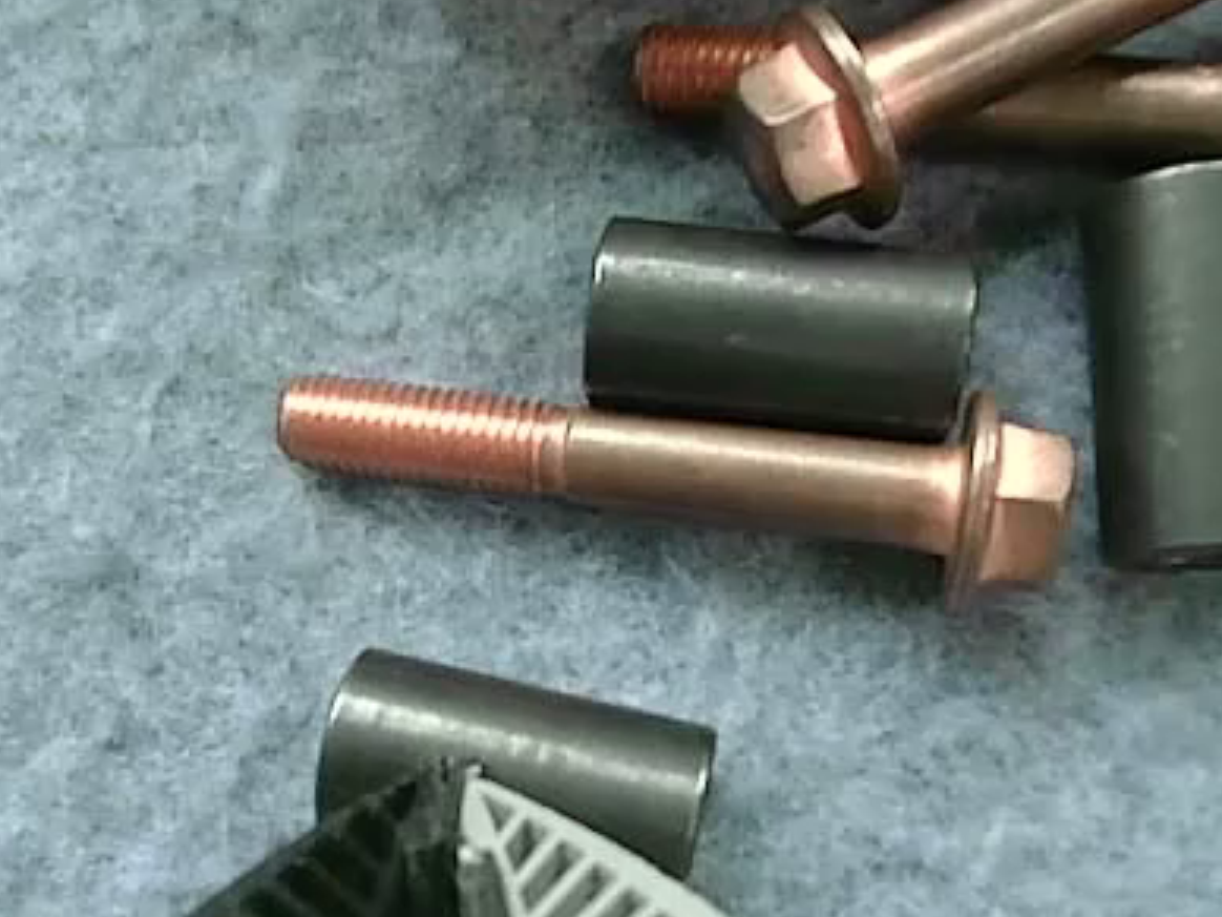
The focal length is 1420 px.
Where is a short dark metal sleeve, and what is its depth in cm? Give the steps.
Location: (1204, 439)
Edges: (1181, 164), (1212, 566)
Apparent size = √((1212 − 1181)² + (566 − 164)²) = 403 px
True size ≈ 3.5 cm
Distance from the camera = focal length × true size ÷ apparent size = 1420 × 3.5 ÷ 403 = 12.3 cm
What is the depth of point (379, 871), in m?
0.115
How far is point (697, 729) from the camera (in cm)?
12.9
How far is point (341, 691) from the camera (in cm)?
12.7
